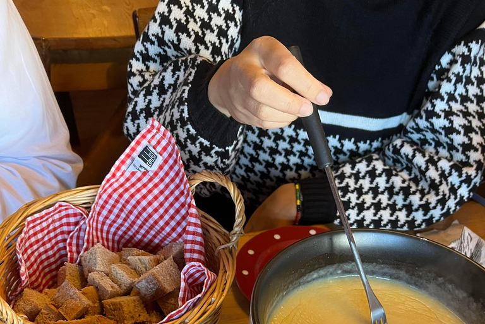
Input: To pick up the fabric label tag located at <146, 160>, how wide is it across?
Output: 26 mm
Input: I'd like to know the width of the bread cube located at <158, 281>.
Output: 30 mm
Input: The metal fork stem located at <347, 230> or the black and white patterned sleeve located at <424, 152>, which one's closer?
Output: the metal fork stem
Input: Estimate the metal fork stem located at <347, 230>'s real width, not how big it looks in the image.
Output: 5 mm
Input: Order the bread cube located at <158, 281> and the beaded bracelet located at <298, 202> by distance to the camera: which is closest?
Output: the bread cube
Input: Checking: how far is the fabric label tag located at <146, 160> from my camera right now?
Output: 748 mm
